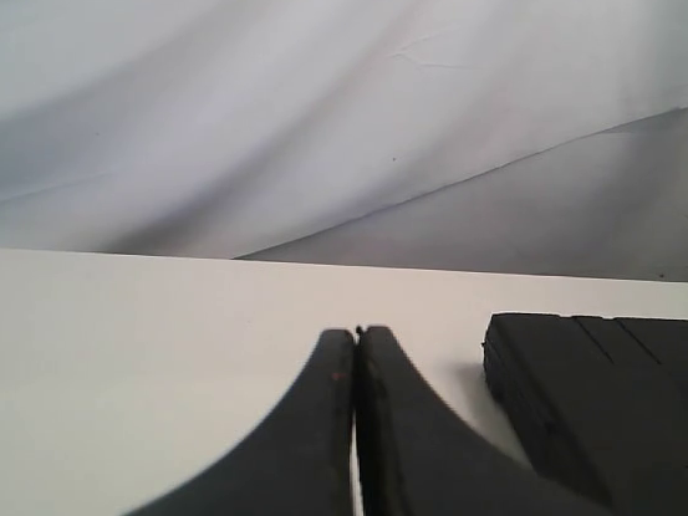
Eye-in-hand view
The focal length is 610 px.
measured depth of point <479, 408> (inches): 19.4
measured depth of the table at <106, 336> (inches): 21.3
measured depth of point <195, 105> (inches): 34.5
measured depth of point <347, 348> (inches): 4.2
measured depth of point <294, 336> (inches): 22.3
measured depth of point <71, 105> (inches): 34.1
